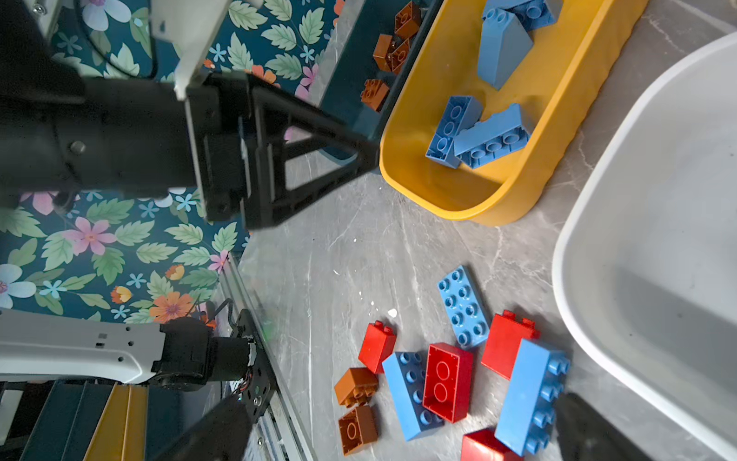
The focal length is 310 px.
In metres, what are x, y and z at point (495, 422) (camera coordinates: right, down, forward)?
(0.098, 0.136, 0.231)

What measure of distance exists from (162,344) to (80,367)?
8.5 centimetres

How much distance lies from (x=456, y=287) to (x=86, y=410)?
0.84 meters

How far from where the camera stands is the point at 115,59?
612mm

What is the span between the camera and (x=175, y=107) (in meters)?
0.17

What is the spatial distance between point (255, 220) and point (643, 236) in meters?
0.23

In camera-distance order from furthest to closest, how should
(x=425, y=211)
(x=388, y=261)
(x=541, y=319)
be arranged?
(x=388, y=261) → (x=425, y=211) → (x=541, y=319)

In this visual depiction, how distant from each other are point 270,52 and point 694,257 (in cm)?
78.3

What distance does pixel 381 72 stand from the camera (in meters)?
0.46

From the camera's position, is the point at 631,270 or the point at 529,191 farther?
the point at 529,191

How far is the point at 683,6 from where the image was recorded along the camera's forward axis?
0.21 meters

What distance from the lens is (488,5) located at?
294 millimetres

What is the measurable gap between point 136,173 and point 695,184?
1.040 ft

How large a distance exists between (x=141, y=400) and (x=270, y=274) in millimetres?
453

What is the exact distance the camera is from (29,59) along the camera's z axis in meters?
0.14

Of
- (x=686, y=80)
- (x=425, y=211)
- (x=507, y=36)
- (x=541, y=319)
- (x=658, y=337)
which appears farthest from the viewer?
(x=425, y=211)

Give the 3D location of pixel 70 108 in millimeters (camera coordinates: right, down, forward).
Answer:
(-139, -53, 159)

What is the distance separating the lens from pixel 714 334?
154 millimetres

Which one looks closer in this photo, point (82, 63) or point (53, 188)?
point (53, 188)

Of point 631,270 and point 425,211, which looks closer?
point 631,270

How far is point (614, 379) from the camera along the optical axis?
0.601 ft

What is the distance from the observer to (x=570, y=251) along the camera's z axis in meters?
0.16

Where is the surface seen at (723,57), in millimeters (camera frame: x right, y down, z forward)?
(167, -76, 134)
